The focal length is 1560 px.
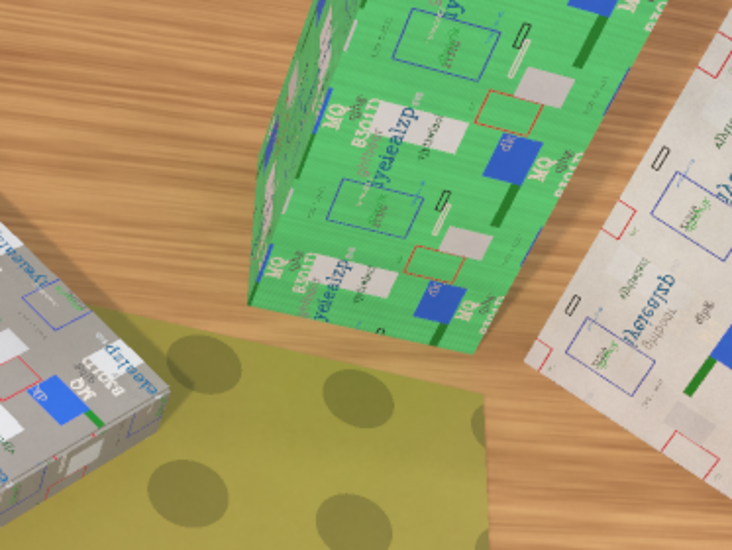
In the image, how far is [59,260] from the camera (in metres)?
0.47

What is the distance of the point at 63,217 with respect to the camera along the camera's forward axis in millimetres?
488

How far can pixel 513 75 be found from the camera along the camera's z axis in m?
0.42

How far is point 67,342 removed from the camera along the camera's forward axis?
0.42 metres

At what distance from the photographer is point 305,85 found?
1.531 ft

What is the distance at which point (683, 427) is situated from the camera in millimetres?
487

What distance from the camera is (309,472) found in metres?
0.45

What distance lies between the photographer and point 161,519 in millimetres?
419
